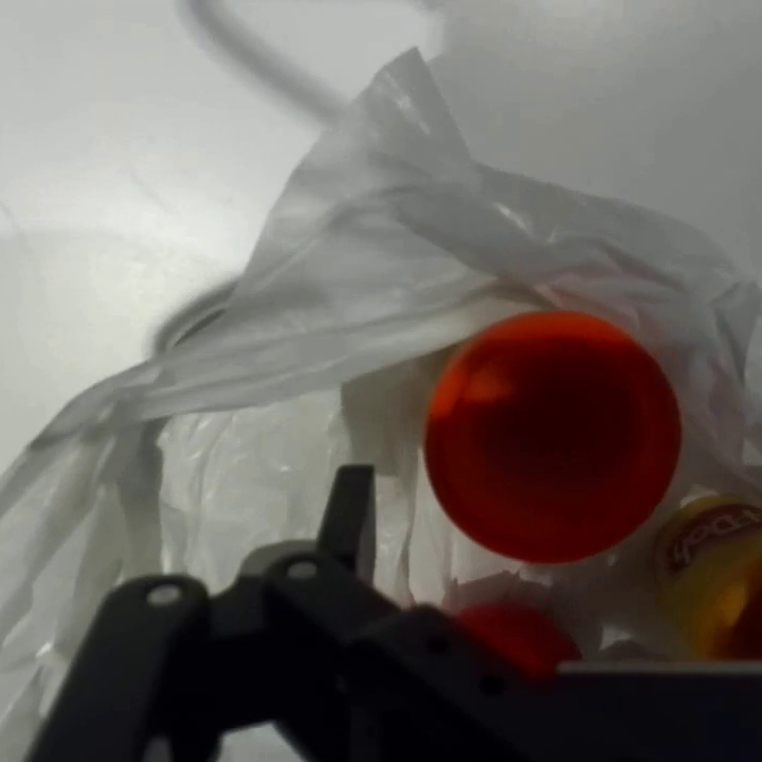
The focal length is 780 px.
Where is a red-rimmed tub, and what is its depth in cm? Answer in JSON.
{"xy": [551, 436], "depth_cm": 15.9}
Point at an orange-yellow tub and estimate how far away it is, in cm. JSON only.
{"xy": [731, 594], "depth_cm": 17.4}
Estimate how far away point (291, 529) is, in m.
0.21
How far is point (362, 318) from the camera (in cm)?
15.8
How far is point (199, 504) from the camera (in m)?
0.20
